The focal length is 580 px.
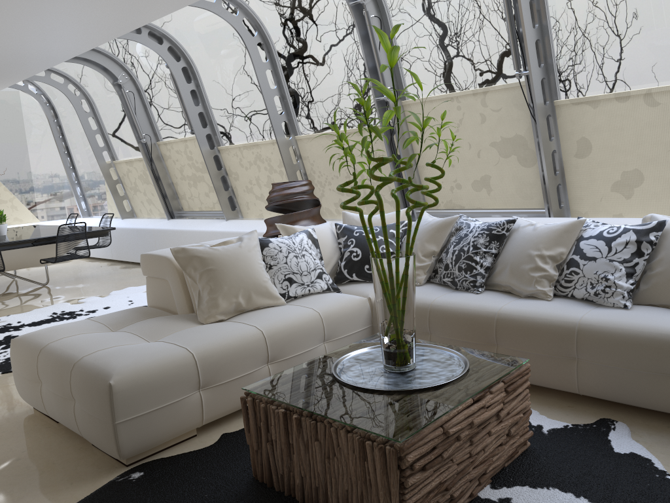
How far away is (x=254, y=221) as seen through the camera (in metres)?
7.65

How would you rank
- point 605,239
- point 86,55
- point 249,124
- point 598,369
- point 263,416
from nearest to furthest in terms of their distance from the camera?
point 263,416
point 598,369
point 605,239
point 249,124
point 86,55

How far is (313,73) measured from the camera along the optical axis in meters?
6.25

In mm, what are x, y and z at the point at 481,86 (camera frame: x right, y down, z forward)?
(1278, -1444, 5072)

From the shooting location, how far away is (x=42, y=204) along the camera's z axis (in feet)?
36.8

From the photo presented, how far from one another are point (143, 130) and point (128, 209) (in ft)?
7.26

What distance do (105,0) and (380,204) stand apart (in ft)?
12.7

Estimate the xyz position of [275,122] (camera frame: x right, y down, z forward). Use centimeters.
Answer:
(-68, -147, 660)

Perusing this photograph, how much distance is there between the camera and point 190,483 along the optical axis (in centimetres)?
257

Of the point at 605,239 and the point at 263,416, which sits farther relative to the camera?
the point at 605,239

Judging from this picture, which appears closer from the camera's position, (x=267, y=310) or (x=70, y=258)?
(x=267, y=310)

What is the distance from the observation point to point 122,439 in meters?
2.68

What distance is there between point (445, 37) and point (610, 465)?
3841 mm

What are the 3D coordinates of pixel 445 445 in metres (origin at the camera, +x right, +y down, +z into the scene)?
(0.41, 0.71, 2.13)

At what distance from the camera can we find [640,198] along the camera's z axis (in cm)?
455

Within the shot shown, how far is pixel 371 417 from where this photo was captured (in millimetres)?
2137

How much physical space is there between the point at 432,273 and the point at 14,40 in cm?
506

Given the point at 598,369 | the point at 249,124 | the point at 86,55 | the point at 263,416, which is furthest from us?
the point at 86,55

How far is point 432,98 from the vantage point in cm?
535

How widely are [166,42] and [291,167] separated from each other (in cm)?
232

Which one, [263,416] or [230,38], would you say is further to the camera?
[230,38]

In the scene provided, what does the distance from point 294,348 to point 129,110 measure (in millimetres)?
6414

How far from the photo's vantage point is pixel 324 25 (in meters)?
5.87
